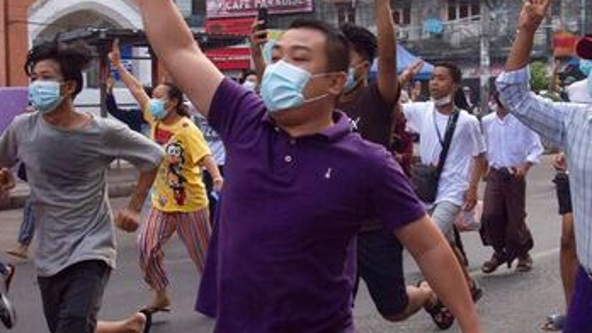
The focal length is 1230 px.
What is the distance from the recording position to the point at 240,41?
34.9 metres

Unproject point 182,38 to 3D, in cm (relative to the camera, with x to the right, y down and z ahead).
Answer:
(-34, -38, 367)

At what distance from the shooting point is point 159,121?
956cm

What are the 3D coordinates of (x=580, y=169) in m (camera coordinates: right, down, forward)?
(1.12, 0.01, 4.82)

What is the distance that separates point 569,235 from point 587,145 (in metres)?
3.40

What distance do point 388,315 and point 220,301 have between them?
2798 millimetres

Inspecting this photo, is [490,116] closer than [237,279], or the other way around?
[237,279]

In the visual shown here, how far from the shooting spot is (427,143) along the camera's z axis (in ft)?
26.8

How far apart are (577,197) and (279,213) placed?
6.45ft

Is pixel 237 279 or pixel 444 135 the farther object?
pixel 444 135

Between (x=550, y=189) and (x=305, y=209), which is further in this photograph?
(x=550, y=189)

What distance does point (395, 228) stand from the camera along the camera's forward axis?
3.38 m

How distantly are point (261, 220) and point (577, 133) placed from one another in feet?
6.55

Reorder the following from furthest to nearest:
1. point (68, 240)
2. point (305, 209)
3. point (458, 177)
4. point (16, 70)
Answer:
point (16, 70) > point (458, 177) > point (68, 240) > point (305, 209)

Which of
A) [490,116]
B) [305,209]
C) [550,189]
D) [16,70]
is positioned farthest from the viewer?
[16,70]

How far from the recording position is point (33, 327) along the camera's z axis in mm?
8603

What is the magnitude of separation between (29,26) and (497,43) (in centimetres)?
2532

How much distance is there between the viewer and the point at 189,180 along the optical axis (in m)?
8.96

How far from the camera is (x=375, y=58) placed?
243 inches

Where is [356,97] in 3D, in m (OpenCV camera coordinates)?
(0.30, -0.34, 6.09)

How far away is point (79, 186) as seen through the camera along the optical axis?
18.4 feet

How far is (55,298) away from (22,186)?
16.2m

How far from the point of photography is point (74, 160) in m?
5.55
